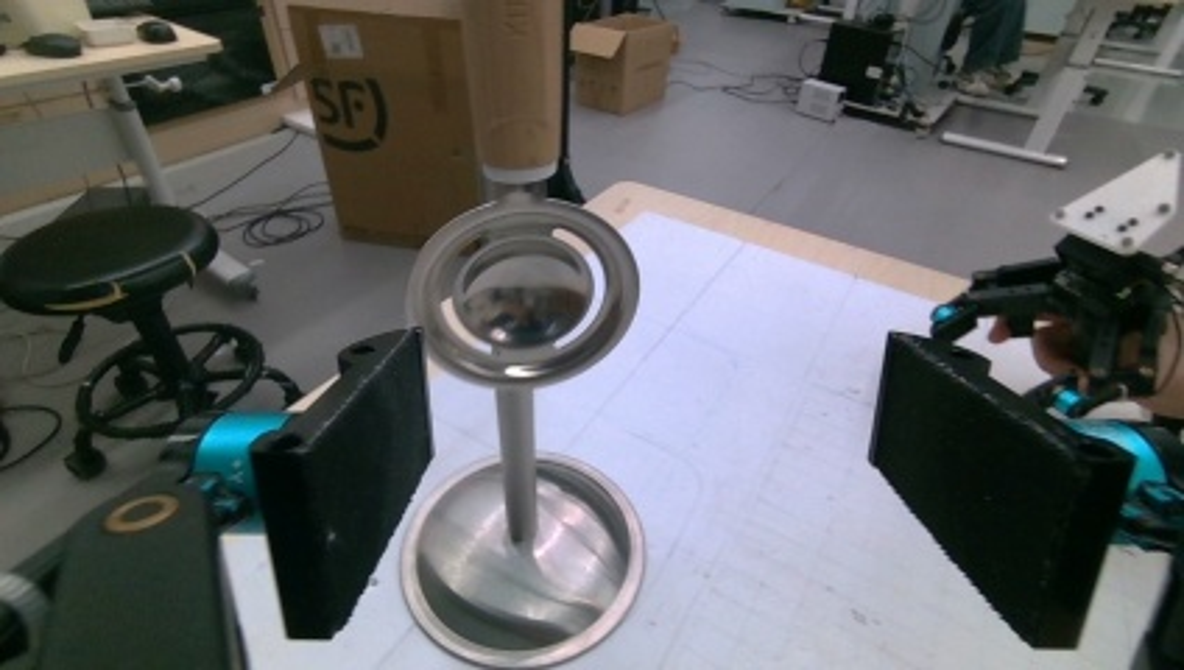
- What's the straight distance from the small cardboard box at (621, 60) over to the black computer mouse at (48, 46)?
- Around 2107 millimeters.
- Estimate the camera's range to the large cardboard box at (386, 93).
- Its depth is about 1546 millimeters.
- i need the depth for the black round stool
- 935 millimeters from the camera.
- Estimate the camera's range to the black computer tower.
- Roughly 2904 millimeters.
